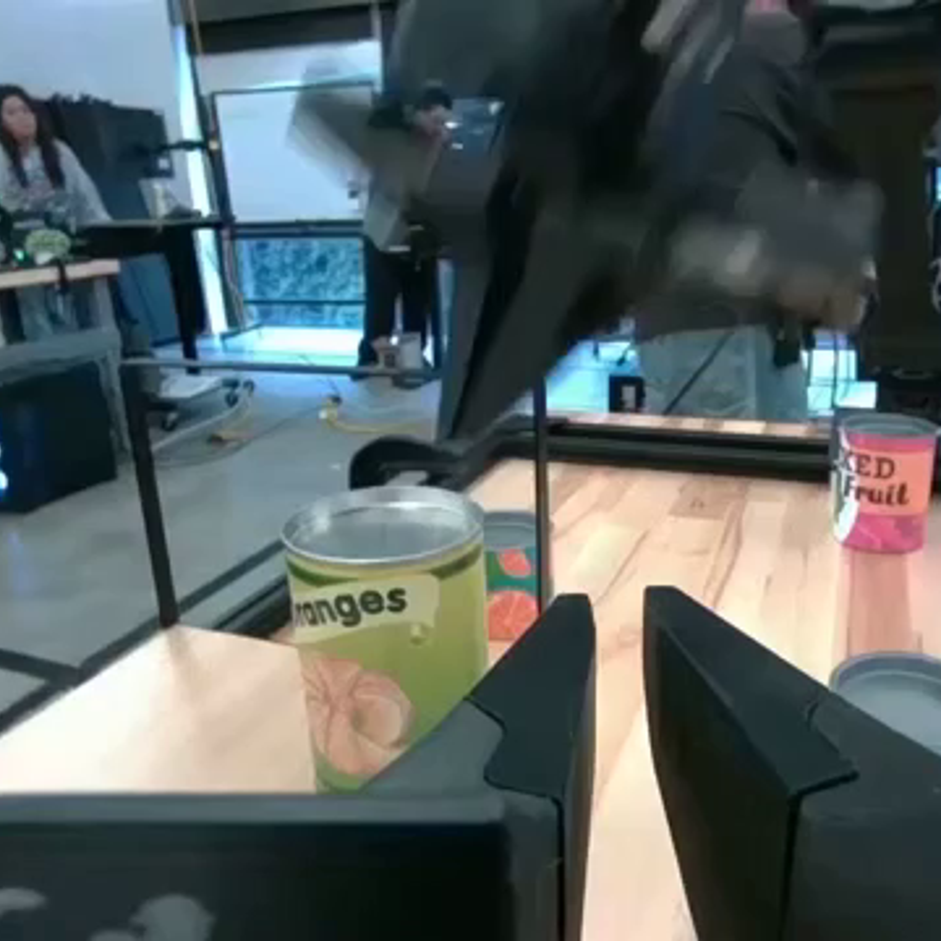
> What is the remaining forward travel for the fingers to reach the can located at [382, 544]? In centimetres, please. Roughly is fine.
15 centimetres
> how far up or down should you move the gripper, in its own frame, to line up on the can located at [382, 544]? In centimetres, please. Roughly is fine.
down: 6 centimetres
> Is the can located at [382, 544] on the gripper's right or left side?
left
